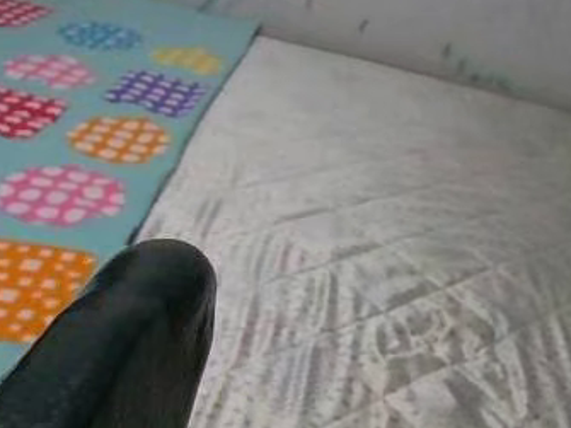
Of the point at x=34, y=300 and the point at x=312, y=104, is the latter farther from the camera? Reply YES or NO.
YES
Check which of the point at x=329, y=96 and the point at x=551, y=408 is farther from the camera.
The point at x=329, y=96 is the farther one.
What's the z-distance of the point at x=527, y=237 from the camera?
90 centimetres.
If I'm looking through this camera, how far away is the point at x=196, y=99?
Around 109 centimetres.
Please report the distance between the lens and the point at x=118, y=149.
It's roughly 91 centimetres from the lens.
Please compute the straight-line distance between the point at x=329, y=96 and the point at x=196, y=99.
Close to 25 centimetres.
